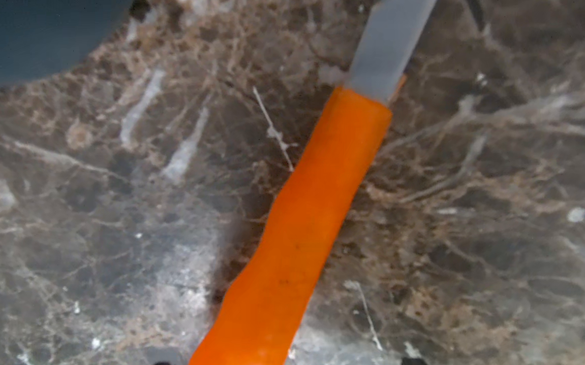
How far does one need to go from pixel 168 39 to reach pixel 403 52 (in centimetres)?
6.0

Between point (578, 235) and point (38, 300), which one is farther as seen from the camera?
point (38, 300)

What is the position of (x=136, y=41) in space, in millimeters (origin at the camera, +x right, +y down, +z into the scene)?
(-42, -36, 92)

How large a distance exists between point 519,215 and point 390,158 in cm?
3.7

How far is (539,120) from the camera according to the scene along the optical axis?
0.279ft

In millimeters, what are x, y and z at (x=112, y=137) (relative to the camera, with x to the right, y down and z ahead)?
(-53, -12, 100)

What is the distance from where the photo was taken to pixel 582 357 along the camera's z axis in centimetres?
9.9

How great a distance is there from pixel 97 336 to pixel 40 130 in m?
0.067

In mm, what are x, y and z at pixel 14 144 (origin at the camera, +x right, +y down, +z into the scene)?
(-86, -11, 104)

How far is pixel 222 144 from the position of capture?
0.316 ft

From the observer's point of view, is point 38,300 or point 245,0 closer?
point 245,0

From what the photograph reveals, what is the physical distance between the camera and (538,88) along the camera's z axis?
84 mm

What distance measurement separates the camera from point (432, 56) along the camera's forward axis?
8.5cm

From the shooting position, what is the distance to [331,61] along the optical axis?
8.8 centimetres

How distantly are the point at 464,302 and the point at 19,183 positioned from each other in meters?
0.140

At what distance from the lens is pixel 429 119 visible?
0.088 meters

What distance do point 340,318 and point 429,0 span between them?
0.084 meters

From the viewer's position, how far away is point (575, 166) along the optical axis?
8.7 centimetres

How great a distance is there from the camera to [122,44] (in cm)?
9.3

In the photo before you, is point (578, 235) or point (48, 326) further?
point (48, 326)

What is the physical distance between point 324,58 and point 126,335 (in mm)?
106
